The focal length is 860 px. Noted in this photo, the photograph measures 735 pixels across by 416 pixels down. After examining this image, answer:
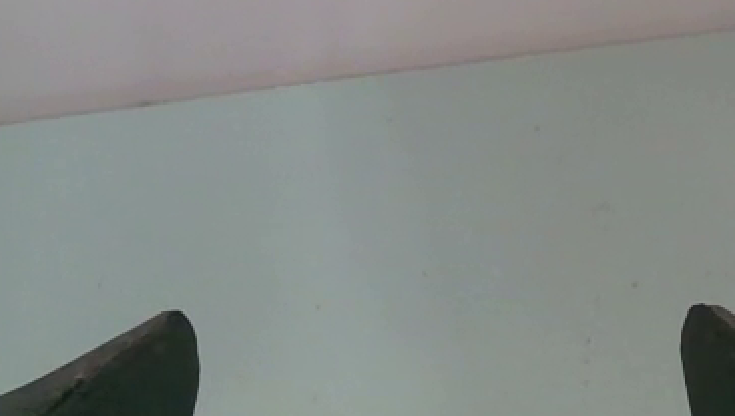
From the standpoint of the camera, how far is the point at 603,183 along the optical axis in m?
0.643

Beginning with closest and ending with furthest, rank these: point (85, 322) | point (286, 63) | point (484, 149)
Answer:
point (85, 322) → point (484, 149) → point (286, 63)

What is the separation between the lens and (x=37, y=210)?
65.2 centimetres

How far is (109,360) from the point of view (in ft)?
0.380

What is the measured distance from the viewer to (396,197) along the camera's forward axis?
644mm

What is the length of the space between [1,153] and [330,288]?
11.43 inches

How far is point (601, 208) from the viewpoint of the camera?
0.628m

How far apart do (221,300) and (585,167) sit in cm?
28.9

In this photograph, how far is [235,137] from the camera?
2.265 feet

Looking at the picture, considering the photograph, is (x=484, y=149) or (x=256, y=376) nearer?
(x=256, y=376)

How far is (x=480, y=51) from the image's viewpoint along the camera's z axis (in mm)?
737

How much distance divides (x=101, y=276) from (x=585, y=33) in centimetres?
44.1

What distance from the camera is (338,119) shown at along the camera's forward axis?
0.699 meters

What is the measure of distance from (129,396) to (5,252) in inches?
21.81

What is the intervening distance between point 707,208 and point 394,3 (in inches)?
11.39

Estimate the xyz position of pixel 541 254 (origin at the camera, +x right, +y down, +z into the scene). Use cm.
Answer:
(12.4, 3.3, 60.3)

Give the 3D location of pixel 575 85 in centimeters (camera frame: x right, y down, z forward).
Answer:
(17.5, -10.3, 71.4)

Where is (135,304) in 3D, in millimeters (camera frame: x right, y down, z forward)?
(-154, 65, 594)

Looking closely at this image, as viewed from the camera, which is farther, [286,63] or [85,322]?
[286,63]

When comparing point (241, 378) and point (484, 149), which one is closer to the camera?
point (241, 378)

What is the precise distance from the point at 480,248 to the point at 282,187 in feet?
0.516

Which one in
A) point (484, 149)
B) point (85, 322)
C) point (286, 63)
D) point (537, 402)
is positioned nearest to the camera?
point (537, 402)

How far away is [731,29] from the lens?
75.7cm
